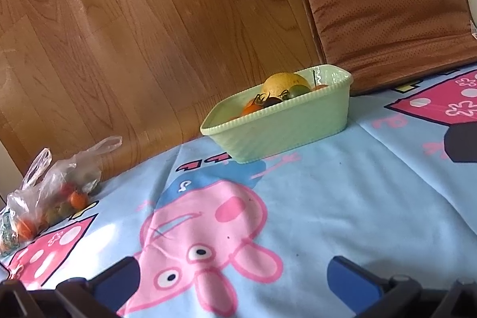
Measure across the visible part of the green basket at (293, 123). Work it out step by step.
Real size ≈ 14.4 cm
Edges: (212, 138), (349, 91)
Size in the image = √((349 - 212)² + (138 - 91)²) = 145 px
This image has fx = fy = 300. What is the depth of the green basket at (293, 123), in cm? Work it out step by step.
Depth = focal length · real size / size in the image = 300 · 14.4 / 145 = 29.8 cm
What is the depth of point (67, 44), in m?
0.44
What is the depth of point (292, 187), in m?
0.24
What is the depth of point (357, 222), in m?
0.18
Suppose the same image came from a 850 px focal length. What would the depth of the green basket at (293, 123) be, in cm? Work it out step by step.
Depth = focal length · real size / size in the image = 850 · 14.4 / 145 = 84.4 cm
